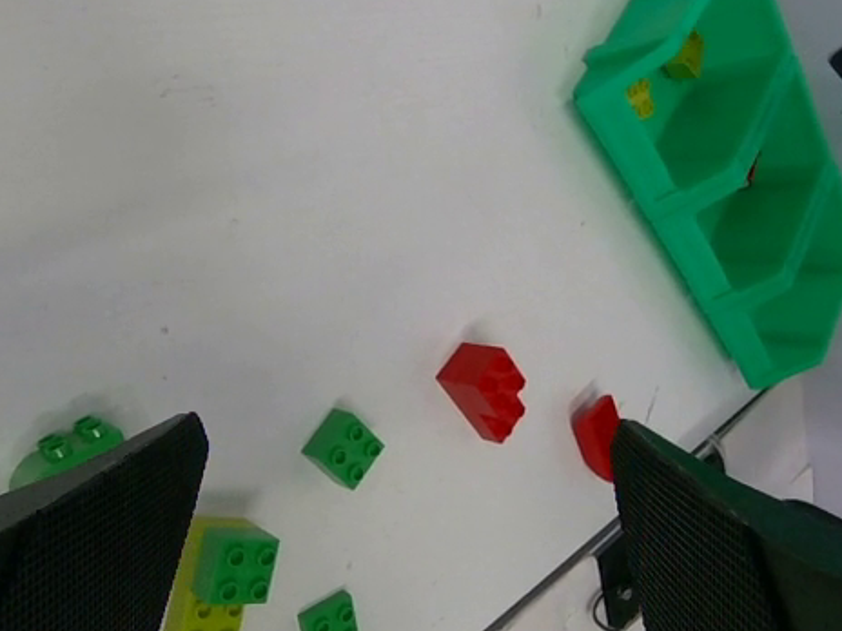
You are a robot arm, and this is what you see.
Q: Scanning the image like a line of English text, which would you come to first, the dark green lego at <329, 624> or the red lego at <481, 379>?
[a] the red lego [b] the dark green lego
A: b
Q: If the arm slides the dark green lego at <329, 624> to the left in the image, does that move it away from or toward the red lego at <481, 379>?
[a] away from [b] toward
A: a
